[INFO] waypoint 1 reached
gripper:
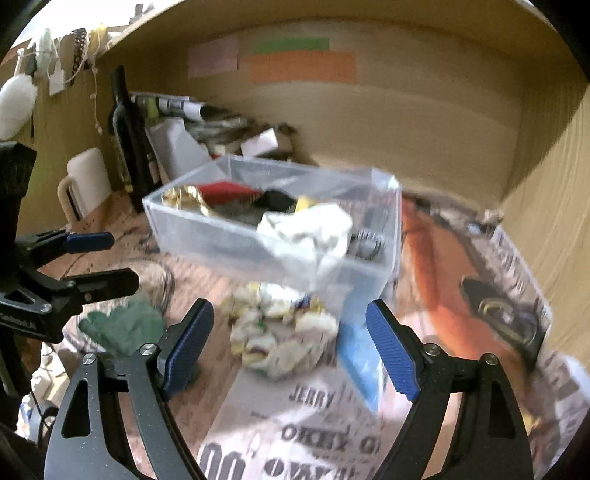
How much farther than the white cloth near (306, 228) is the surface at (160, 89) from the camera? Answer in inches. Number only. 9
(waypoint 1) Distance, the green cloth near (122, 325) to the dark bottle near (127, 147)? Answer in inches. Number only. 12
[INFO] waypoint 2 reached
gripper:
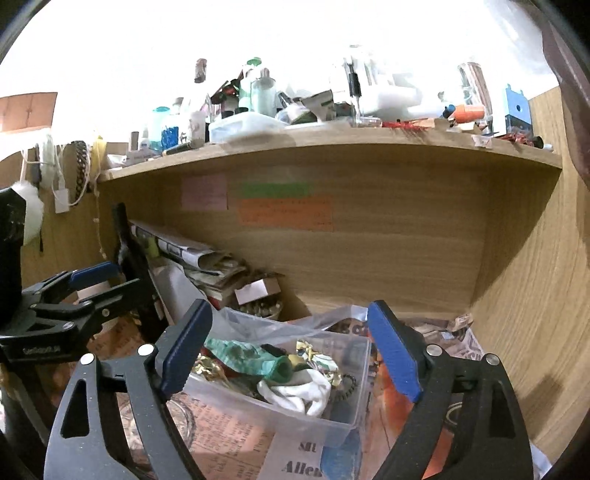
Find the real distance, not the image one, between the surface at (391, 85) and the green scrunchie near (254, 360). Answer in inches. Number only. 19
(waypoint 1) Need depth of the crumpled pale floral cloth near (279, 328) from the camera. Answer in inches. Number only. 7
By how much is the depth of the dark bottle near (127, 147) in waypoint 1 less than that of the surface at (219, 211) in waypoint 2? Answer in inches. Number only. 9
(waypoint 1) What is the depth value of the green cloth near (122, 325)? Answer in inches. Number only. 6
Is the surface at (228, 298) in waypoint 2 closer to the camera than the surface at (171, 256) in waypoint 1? No
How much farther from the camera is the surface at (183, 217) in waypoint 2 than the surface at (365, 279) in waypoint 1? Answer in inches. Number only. 16
